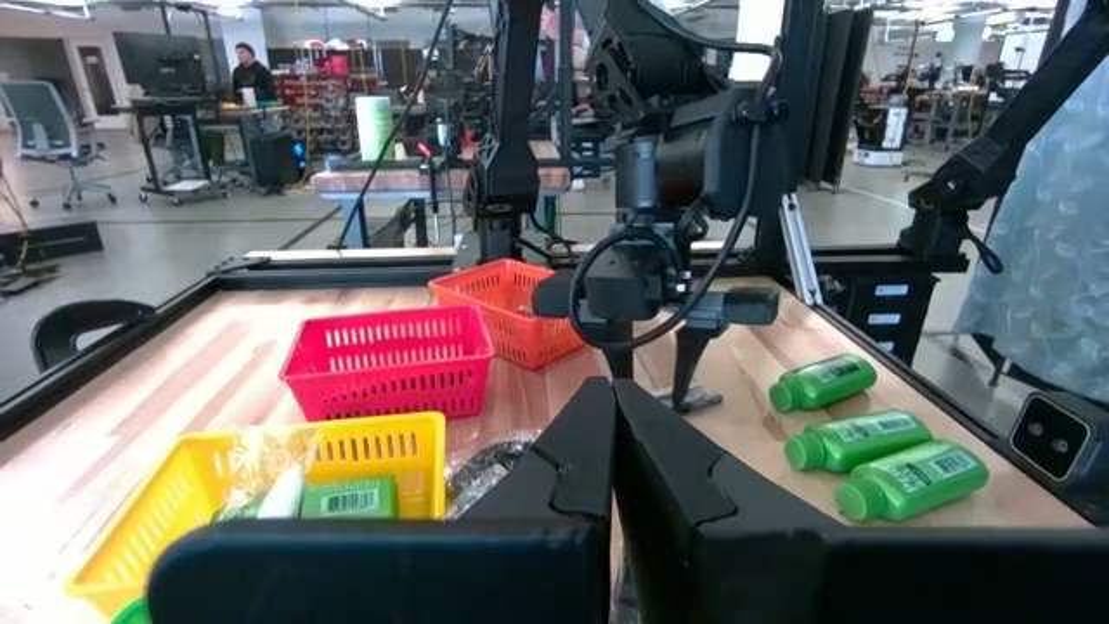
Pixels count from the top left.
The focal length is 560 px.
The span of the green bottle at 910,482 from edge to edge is 4 cm.
